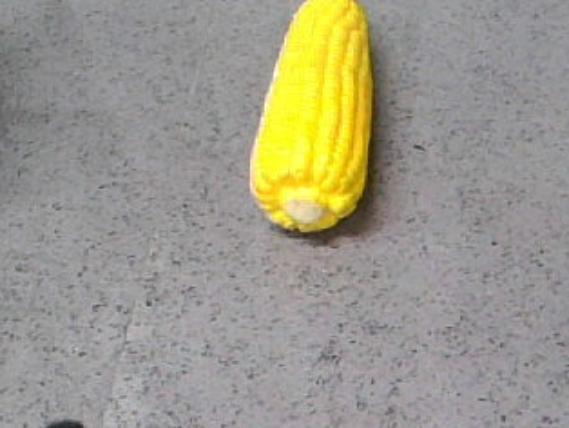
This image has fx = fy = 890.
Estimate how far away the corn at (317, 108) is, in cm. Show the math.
Actual span: about 4.8 cm
Endpoints: (265, 103), (370, 113)
Span in the image = sqrt((370 - 265)^2 + (113 - 103)^2) = 105 px
Depth = focal length * actual span / span in the image = 890 * 4.8 / 105 = 40.7 cm
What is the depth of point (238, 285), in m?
0.385
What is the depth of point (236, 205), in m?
0.421
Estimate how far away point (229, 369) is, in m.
0.353
